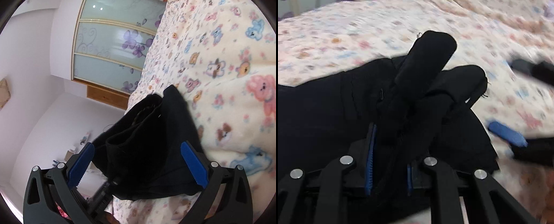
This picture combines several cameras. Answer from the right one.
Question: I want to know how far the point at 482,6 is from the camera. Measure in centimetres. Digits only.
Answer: 76.6

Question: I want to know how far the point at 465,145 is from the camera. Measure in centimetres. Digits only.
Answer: 19.4

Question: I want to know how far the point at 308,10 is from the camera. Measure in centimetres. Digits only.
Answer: 140.3

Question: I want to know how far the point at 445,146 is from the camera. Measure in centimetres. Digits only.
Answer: 19.2

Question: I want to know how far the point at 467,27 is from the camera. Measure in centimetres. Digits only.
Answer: 57.9

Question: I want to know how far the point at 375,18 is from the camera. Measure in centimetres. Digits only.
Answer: 65.2

